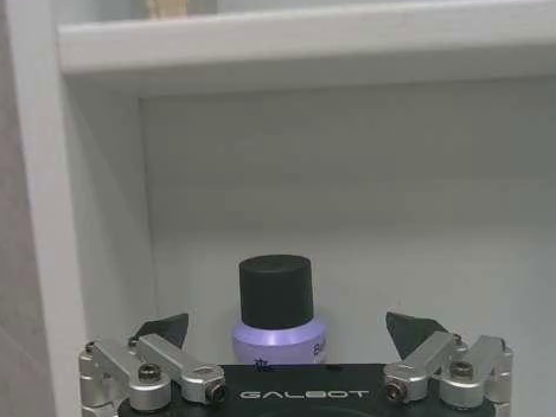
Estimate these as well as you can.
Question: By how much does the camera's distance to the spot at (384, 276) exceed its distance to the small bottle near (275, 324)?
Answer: Around 7.2 cm.

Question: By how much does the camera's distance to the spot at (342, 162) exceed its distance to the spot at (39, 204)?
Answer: Around 9.5 cm.

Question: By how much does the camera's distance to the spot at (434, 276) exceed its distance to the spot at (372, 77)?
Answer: Around 4.9 cm.

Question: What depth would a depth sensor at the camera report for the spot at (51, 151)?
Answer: Around 17.5 cm.

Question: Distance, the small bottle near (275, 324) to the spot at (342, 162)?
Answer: Around 10.7 cm.

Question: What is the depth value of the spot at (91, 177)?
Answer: Around 19.7 cm.

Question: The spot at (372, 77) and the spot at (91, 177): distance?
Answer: Around 14.0 cm.

